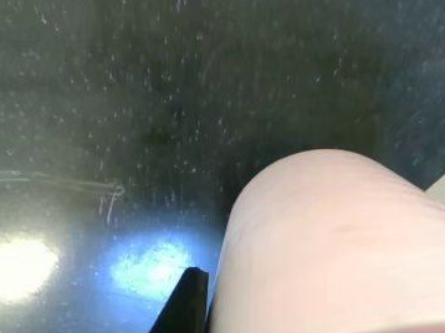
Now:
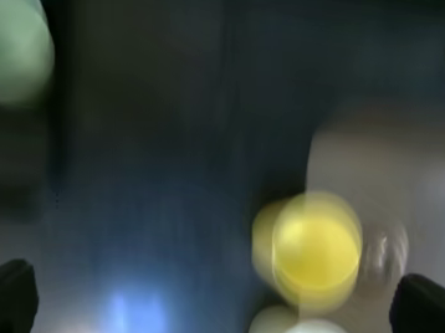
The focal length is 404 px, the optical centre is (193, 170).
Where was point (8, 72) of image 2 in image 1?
out of view
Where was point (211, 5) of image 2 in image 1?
out of view
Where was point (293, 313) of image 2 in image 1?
out of view
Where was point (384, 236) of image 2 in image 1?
out of view
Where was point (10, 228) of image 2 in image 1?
out of view
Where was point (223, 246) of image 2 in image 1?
out of view
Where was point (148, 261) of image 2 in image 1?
out of view
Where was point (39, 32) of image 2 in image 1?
out of view
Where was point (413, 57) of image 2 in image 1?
out of view
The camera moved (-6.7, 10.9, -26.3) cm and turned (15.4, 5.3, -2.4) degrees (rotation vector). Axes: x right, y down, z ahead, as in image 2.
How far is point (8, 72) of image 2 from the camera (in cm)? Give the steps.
Same point in image 1: out of view, so can't triangulate
Estimated depth: about 29.7 cm
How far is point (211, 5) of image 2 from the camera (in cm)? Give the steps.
Same point in image 1: out of view, so can't triangulate
Estimated depth: about 39.6 cm
